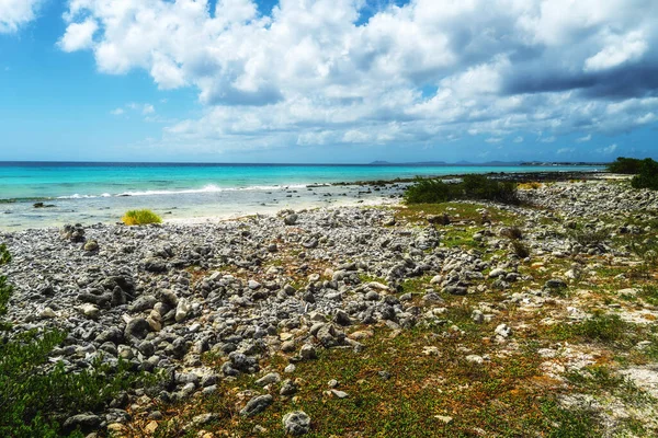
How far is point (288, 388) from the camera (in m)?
6.08
